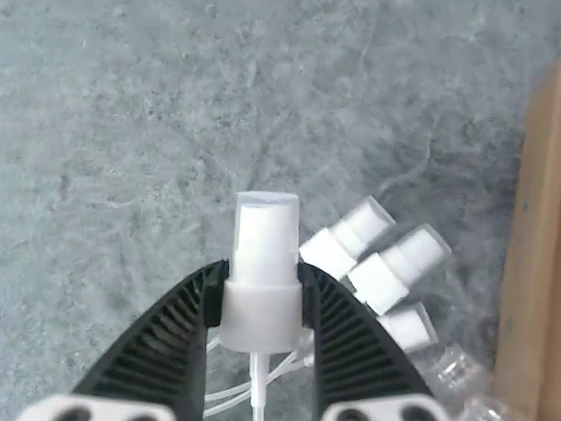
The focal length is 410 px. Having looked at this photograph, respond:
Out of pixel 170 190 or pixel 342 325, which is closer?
pixel 342 325

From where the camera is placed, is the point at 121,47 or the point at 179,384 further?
the point at 121,47

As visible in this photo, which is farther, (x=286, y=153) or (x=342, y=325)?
(x=286, y=153)

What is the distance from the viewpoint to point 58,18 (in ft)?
0.99

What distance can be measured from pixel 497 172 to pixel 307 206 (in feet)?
0.32

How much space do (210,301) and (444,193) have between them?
0.14 metres

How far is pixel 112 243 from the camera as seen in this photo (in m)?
0.26

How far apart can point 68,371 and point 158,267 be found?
0.290 feet

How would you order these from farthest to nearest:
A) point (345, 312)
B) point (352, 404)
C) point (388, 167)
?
1. point (388, 167)
2. point (345, 312)
3. point (352, 404)

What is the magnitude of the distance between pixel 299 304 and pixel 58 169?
223 mm

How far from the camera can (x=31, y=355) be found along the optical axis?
0.876 ft

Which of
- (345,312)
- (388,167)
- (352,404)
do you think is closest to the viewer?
(352,404)

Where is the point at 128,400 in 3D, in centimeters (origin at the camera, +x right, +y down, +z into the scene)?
(-2.9, 3.6, 8.0)

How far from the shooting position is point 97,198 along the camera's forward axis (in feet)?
0.87

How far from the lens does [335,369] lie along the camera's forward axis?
3.55 inches

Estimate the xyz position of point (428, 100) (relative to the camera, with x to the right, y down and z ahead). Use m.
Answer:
(0.077, -0.057, 0.216)

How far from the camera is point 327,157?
222 mm

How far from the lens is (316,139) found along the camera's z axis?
0.22m

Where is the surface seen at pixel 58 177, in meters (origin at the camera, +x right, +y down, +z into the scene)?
(-0.146, -0.022, 0.277)

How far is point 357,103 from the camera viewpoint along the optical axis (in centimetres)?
22.1

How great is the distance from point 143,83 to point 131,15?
2.01 inches

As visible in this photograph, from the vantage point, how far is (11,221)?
0.29 m

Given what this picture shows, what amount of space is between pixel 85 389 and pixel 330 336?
54 millimetres
